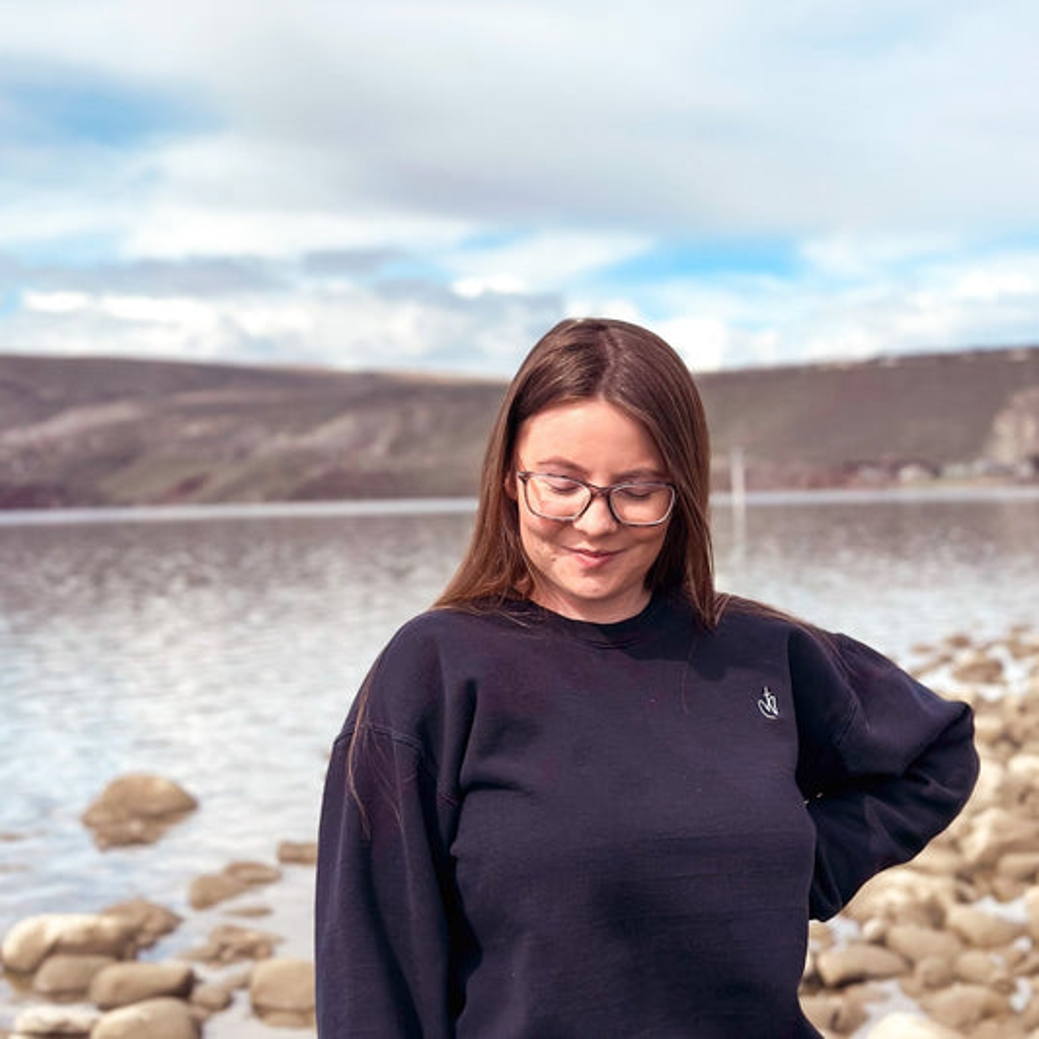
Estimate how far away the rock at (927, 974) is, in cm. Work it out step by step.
Edge pixels: (906, 983), (954, 970)
True span ≈ 21.3 cm
Span in the image = √((954 − 906)² + (983 − 970)²) = 50 px
Focal length ≈ 1510 px
Distance = focal length × true span ÷ span in the image = 1510 × 21.3 ÷ 50 = 643.3 cm
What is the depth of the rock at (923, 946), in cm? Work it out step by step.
Edge pixels: (885, 936), (959, 954)
True span ≈ 34.1 cm
Span in the image = √((959 − 885)² + (954 − 936)²) = 76 px
Distance = focal length × true span ÷ span in the image = 1510 × 34.1 ÷ 76 = 677.5 cm
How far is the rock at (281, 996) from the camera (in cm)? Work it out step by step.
Edge pixels: (281, 957), (281, 1026)
True span ≈ 29.5 cm
Span in the image = 1026 − 957 = 69 px
Distance = focal length × true span ÷ span in the image = 1510 × 29.5 ÷ 69 = 645.6 cm
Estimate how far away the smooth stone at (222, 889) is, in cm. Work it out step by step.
Edge pixels: (191, 907), (246, 882)
True span ≈ 33.2 cm
Span in the image = √((246 − 191)² + (907 − 882)²) = 60 px
Distance = focal length × true span ÷ span in the image = 1510 × 33.2 ÷ 60 = 835.5 cm
